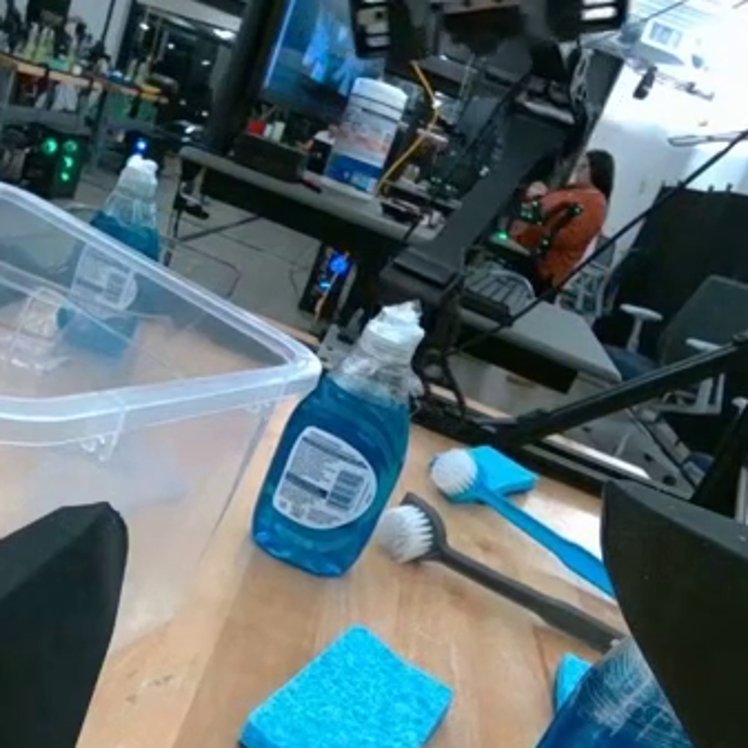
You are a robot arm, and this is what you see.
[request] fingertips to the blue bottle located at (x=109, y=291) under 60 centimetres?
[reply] Yes.
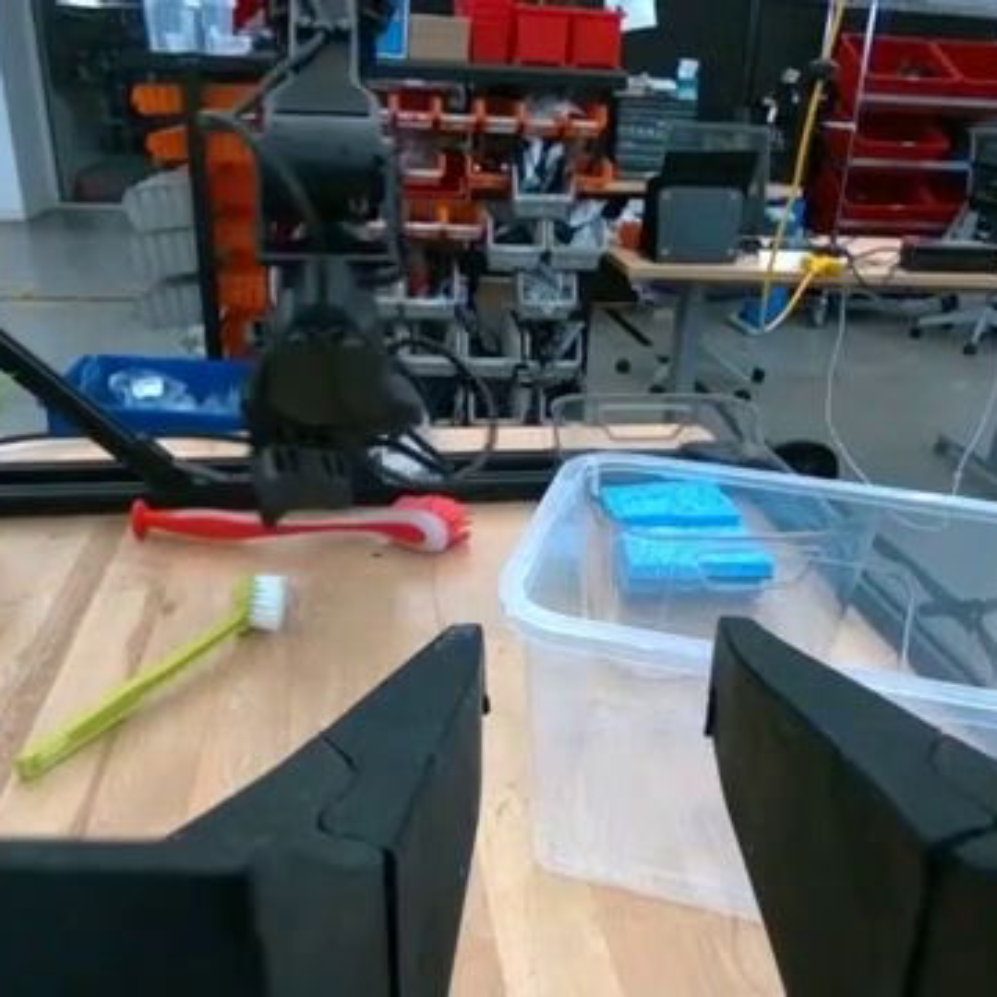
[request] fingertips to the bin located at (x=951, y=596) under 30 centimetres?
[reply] No.
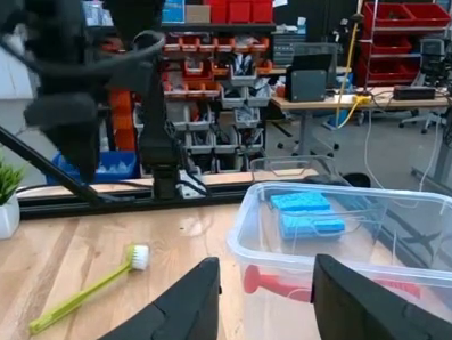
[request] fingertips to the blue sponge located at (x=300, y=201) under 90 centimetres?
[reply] Yes.
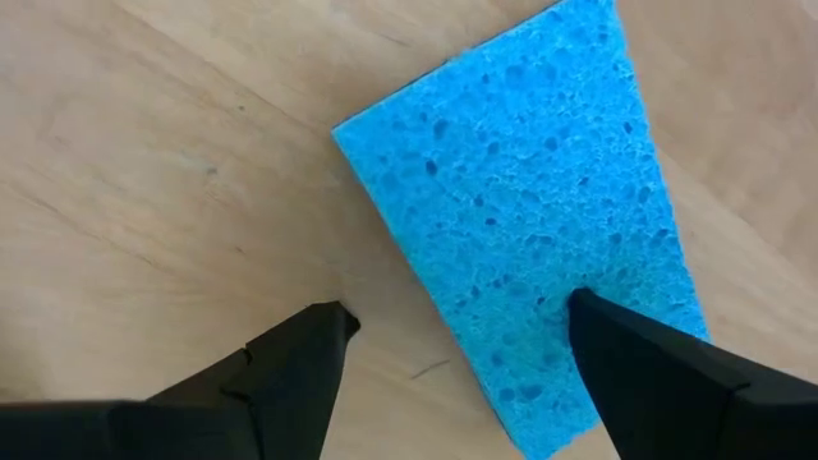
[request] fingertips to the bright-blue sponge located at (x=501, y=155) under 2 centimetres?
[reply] No.
